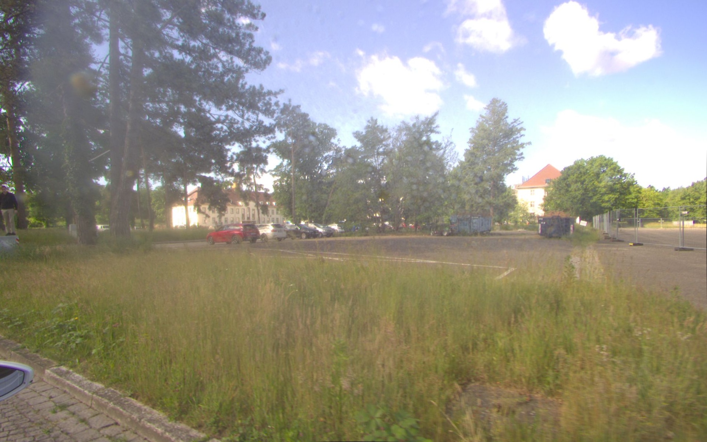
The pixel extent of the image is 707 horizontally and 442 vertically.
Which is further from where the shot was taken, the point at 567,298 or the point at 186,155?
the point at 186,155

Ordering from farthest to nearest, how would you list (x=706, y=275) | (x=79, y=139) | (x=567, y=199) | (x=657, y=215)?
1. (x=567, y=199)
2. (x=657, y=215)
3. (x=79, y=139)
4. (x=706, y=275)

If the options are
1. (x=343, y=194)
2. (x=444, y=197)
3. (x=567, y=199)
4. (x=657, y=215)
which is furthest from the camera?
(x=567, y=199)

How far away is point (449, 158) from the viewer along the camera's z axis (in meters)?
30.6

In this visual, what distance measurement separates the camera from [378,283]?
4957 mm

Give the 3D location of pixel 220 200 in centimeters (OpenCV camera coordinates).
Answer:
(-1636, -324, 4445)

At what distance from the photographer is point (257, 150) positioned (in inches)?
667

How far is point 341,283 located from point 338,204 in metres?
26.8

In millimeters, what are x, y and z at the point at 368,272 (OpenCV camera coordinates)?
(223, 672, 5733)

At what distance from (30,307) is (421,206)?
28.2 meters

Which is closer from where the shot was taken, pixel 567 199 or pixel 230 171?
pixel 230 171

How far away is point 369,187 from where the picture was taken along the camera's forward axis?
3545cm

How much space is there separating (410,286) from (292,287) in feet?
6.09

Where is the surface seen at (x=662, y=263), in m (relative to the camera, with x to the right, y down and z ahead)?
(10.57, 1.18, 12.37)

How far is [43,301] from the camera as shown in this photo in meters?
5.20

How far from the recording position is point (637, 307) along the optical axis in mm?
5000

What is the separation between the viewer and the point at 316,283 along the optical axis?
562cm

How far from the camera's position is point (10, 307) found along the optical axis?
563 centimetres

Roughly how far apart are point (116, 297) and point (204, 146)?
49.1 ft

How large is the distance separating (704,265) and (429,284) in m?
11.9

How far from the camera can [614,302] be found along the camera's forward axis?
492 centimetres

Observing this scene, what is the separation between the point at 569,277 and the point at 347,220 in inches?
1243

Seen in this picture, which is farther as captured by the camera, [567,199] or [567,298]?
[567,199]
